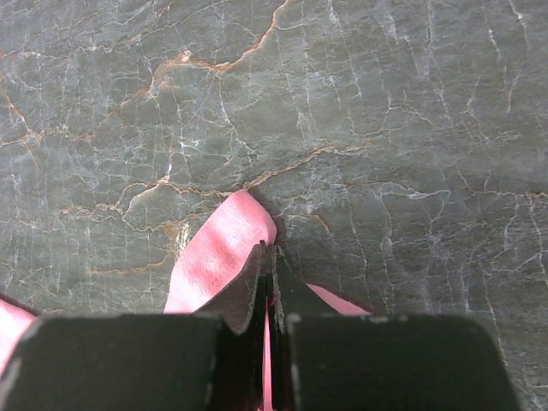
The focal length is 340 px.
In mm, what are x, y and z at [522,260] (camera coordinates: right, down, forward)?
(88, 19, 116)

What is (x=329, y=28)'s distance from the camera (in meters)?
0.145

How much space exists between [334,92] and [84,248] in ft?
0.570

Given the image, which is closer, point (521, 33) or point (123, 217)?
point (521, 33)

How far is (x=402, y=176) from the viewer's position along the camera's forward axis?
0.133 metres

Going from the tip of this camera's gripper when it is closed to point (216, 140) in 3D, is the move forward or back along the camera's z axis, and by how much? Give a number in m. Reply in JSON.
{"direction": "forward", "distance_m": 0.019}

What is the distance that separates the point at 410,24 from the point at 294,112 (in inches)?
2.26

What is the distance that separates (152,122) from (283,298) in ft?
0.456

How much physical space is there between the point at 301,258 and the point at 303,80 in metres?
0.079

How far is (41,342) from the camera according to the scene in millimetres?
33

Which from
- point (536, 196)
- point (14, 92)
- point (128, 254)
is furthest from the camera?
point (14, 92)

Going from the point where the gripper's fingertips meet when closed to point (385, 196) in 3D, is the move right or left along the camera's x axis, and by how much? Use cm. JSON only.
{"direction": "right", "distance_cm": 4.8}

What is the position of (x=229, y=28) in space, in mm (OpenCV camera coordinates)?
(-21, -89, 166)

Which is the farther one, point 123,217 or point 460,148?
point 123,217

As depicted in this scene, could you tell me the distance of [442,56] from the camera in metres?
0.127

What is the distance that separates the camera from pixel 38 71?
8.94 inches

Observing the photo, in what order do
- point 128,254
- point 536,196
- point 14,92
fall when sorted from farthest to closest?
point 14,92, point 128,254, point 536,196

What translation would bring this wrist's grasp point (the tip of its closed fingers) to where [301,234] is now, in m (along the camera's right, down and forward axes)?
(0.015, -0.008, 0.000)

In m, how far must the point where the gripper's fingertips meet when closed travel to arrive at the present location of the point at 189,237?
0.048

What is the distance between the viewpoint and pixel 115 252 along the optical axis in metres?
0.196

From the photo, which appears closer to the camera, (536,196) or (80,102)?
(536,196)

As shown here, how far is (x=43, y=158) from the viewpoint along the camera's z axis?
0.224m

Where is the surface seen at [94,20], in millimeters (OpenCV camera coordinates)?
(-111, -115, 206)

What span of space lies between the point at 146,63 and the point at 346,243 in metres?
0.148

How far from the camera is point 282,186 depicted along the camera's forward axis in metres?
0.153

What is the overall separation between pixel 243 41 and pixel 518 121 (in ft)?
0.400

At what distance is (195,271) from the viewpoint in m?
0.159
